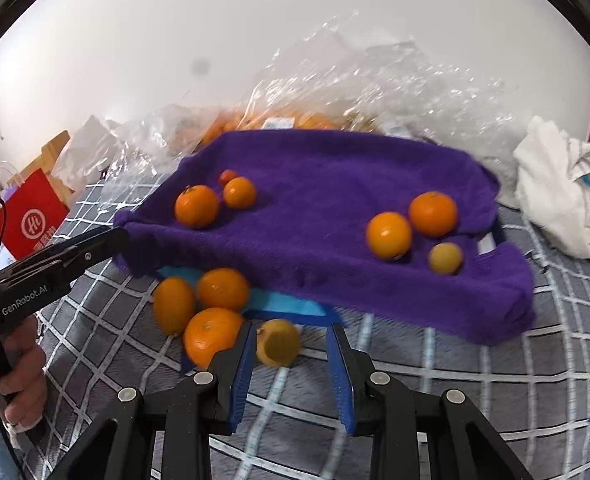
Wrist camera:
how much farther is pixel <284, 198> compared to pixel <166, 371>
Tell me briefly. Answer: 113 mm farther.
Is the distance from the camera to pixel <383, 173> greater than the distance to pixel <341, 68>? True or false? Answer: false
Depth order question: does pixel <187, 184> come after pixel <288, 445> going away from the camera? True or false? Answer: true
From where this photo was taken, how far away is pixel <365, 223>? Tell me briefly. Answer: 211 mm, roughly.
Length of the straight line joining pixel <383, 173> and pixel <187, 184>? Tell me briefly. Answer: ~219 mm
